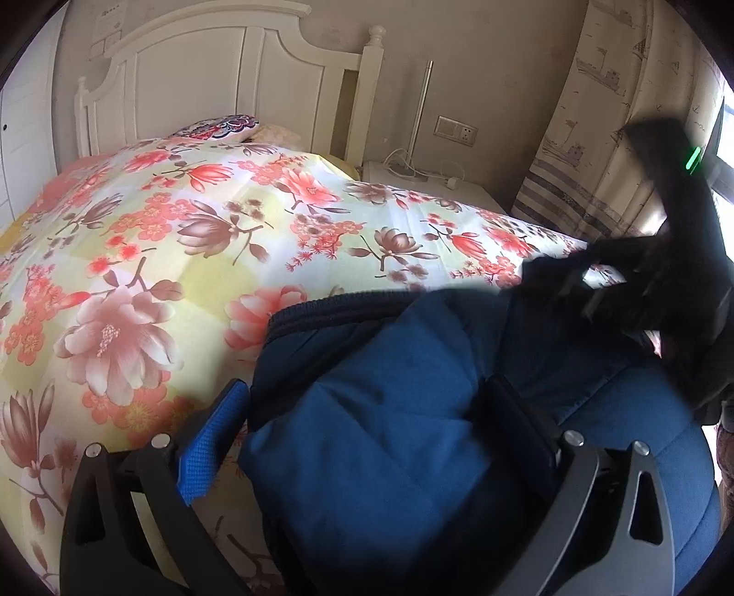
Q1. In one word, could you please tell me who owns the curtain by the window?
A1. Unknown

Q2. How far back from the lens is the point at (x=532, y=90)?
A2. 73.4 cm

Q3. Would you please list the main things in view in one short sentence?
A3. I can see a bed with a headboard and floral bedding, a padded fabric item, a curtain, a wall socket and black gripper parts.

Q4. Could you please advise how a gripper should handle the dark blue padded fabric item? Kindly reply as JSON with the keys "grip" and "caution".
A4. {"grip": "Pinch a thick fold of the fabric gently but firmly, then lift slowly", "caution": "Avoid snagging or tearing the fabric"}

